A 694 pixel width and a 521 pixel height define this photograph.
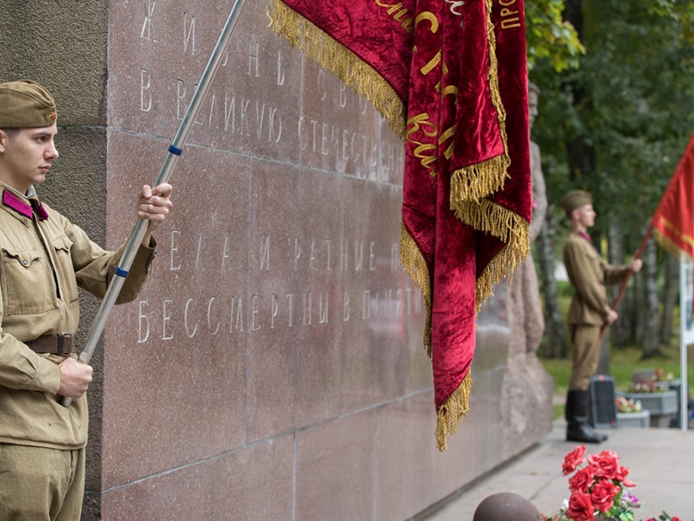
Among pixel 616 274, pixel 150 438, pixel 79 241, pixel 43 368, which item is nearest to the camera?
pixel 43 368

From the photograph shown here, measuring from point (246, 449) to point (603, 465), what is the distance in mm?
1572

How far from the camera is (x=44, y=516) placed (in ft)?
10.8

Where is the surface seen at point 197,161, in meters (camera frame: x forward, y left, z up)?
(5.05, 0.63, 0.42)

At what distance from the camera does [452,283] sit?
4.23 meters

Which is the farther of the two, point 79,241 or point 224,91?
point 224,91

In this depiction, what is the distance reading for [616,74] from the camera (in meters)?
17.7

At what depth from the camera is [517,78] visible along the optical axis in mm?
4182

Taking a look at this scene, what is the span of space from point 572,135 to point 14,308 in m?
16.1

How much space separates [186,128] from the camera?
3.53m

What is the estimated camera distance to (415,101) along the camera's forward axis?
423 cm

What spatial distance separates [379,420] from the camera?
713cm

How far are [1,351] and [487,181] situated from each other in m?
1.74

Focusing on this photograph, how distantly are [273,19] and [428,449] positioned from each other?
4344 mm

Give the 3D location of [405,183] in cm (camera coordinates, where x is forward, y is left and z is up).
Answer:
(430, -21, 27)

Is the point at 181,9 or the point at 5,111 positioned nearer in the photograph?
the point at 5,111

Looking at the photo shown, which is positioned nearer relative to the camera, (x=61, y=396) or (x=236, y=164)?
(x=61, y=396)

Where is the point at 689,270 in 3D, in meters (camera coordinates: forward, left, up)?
(12.93, -3.65, -0.11)

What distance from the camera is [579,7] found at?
17854mm

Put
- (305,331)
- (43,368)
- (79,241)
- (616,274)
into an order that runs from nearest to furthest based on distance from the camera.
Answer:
(43,368) → (79,241) → (305,331) → (616,274)

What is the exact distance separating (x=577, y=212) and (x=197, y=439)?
740cm

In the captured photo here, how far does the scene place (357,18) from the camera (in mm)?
4293

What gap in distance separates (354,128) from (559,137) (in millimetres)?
12978
